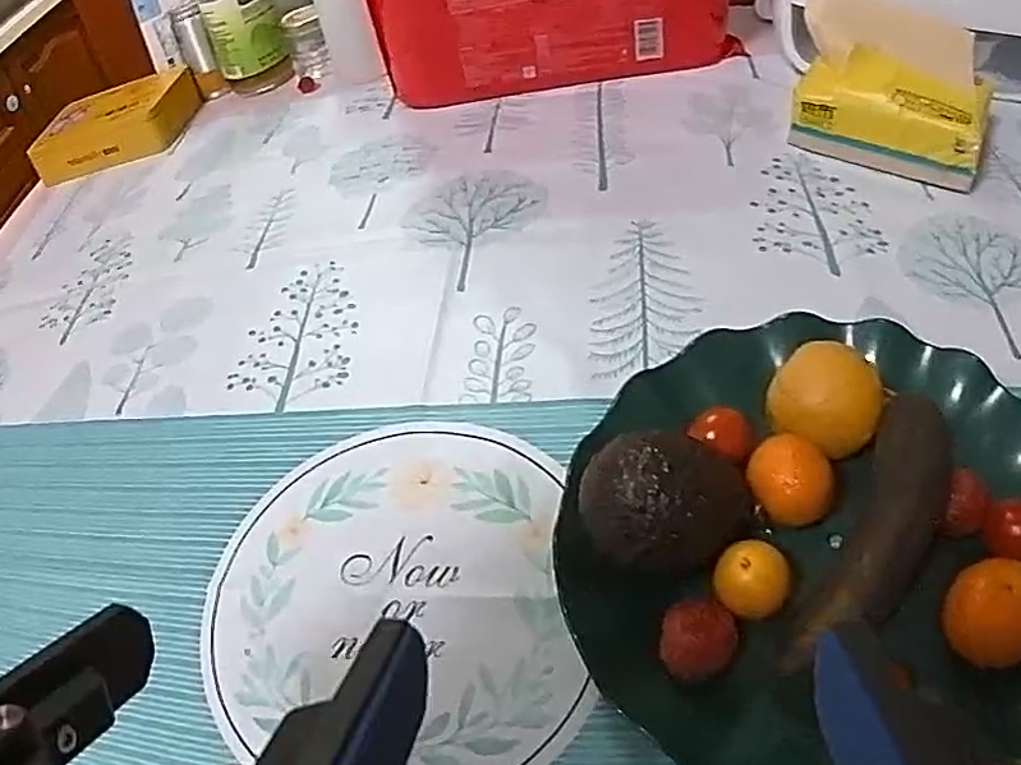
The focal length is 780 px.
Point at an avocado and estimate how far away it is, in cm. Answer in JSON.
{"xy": [663, 505], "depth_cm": 29.6}
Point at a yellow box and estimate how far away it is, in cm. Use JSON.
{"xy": [123, 124], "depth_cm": 60.3}
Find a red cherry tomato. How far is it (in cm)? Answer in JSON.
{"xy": [1017, 528], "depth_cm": 29.6}
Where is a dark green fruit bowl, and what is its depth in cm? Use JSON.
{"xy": [741, 729], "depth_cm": 28.1}
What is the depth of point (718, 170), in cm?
51.4
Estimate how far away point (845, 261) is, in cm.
45.1
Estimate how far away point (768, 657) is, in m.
0.300
